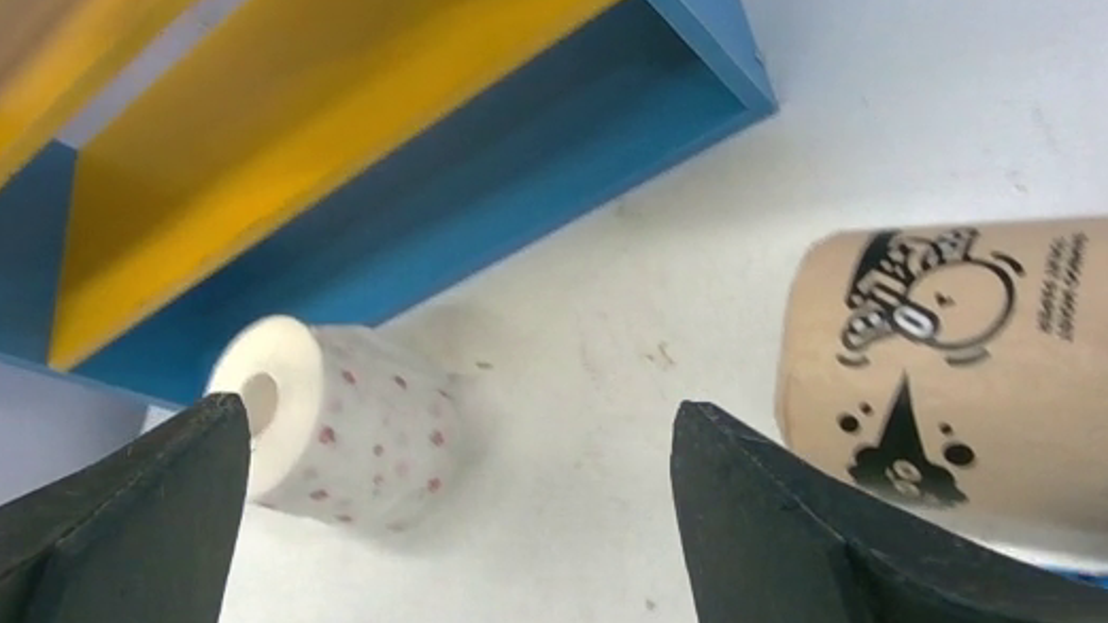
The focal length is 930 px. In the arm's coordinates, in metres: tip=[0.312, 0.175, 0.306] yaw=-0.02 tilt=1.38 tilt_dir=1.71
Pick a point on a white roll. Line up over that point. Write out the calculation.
White roll: pixel (347, 400)
Spot straight below the gripper: (976, 608)
Gap right in the image ≈ -0.269 m
Gap up in the image ≈ 0.124 m
Image right, in the arm's axes = (cos(yaw), sin(yaw)) = (cos(-0.02), sin(-0.02)) = (1.000, -0.020)
Image up, in the arm's axes = (-sin(yaw), cos(yaw)) = (0.020, 1.000)
Move = gap right × image right + gap up × image up = -0.269 × (1.000, -0.020) + 0.124 × (0.020, 1.000) = (-0.267, 0.129) m
Target = tip + move = (0.312, 0.175) + (-0.267, 0.129) = (0.045, 0.304) m
Length of the move = √((-0.267)² + 0.129²) = 0.297 m
Lined up before moving (within 0.02 m)? 0.297 ≥ 0.02, so no
